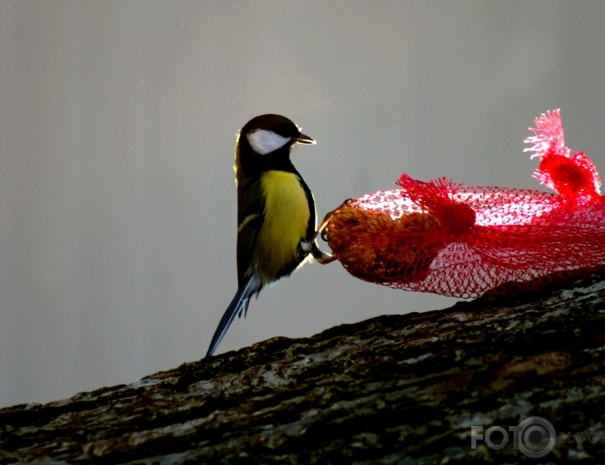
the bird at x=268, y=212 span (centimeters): 14
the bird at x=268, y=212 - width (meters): 0.05
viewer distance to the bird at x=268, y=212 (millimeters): 584
